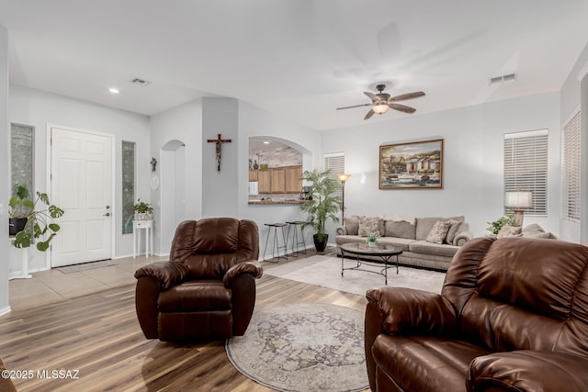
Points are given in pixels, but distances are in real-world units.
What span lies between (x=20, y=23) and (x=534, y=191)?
7.13 metres

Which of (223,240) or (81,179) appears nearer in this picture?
(223,240)

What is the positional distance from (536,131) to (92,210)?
25.7ft

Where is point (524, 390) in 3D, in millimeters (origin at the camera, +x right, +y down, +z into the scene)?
(707, 599, 906)

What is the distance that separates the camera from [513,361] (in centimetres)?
102

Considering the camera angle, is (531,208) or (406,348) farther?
(531,208)

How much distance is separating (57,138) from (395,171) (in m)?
6.32

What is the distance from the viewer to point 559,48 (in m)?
3.30

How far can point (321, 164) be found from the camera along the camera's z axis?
7.53 metres

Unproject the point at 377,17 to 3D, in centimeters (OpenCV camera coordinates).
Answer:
(78, -167, 276)

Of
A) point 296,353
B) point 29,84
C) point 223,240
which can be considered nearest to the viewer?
point 296,353

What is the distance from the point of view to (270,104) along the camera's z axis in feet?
17.8

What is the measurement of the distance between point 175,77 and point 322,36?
2.26 meters

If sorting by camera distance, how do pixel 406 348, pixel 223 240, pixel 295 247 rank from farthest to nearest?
pixel 295 247 → pixel 223 240 → pixel 406 348

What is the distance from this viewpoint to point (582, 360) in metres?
1.09

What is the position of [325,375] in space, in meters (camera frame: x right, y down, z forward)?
(0.22, 1.24, 2.03)

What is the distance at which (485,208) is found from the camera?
536 centimetres

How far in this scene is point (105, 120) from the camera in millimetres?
5520

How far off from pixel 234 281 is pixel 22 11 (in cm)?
309

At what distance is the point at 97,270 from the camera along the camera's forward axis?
4801 millimetres

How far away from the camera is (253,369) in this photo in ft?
6.86

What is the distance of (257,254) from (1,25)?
3393 millimetres

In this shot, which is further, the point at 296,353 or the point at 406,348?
the point at 296,353
